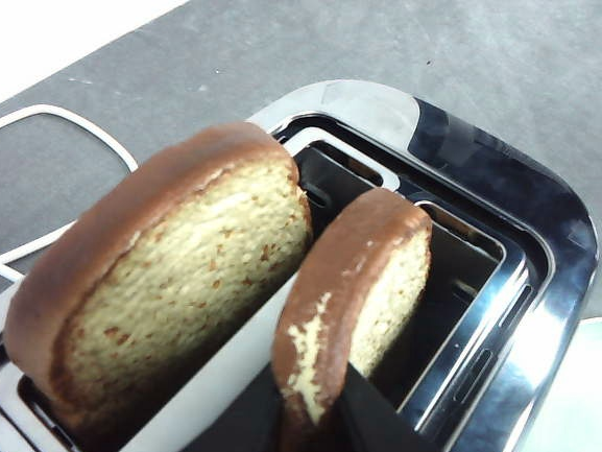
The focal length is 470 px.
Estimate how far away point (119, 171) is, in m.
0.430
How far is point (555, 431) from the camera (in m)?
0.318
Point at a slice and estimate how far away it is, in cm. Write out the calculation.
Position in the image: (157, 276)
Edges: (41, 391), (283, 148)
Size in pixels = sqrt((283 - 41)^2 + (391 - 148)^2) = 343 px
Physical size ≈ 9.8 cm
Depth = focal length * physical size / size in pixels = 470 * 9.8 / 343 = 13.4 cm
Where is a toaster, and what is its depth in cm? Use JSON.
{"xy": [437, 427], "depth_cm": 13.9}
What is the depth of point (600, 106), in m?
0.523
